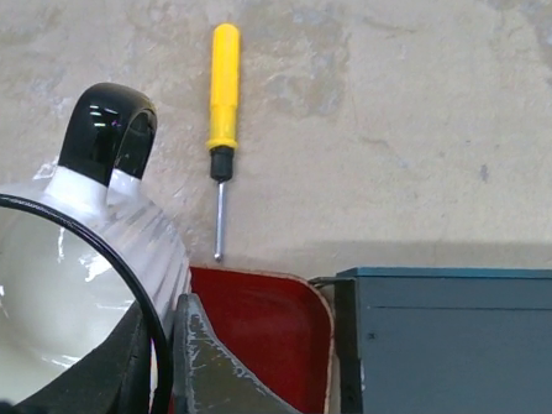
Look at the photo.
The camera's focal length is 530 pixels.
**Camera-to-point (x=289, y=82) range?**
Around 13.5 inches.

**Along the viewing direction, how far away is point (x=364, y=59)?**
It's 13.9 inches away.

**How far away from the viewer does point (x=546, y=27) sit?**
That's 14.8 inches.

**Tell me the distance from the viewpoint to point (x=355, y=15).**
Roughly 14.2 inches from the viewpoint.

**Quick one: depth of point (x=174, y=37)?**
It's roughly 13.3 inches from the lens.

